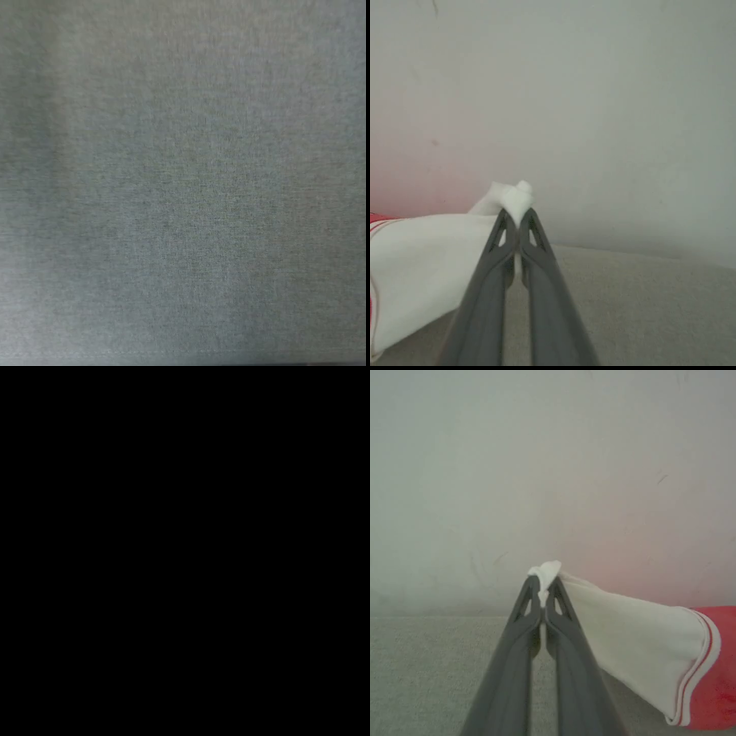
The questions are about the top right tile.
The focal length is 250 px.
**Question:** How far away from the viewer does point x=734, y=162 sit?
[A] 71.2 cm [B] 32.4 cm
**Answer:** B

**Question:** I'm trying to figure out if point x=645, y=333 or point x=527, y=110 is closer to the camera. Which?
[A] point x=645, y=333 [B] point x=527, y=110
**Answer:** A

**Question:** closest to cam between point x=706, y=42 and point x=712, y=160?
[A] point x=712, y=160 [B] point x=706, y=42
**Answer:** B

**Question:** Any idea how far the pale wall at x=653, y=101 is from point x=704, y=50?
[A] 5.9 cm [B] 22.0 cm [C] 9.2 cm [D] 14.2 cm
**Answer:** A

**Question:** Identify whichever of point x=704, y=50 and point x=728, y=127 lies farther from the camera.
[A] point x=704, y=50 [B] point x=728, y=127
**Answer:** B

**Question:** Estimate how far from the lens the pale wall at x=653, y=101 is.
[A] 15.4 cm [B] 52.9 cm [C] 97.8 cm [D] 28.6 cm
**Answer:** D

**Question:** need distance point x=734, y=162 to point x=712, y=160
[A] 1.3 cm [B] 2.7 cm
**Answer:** B

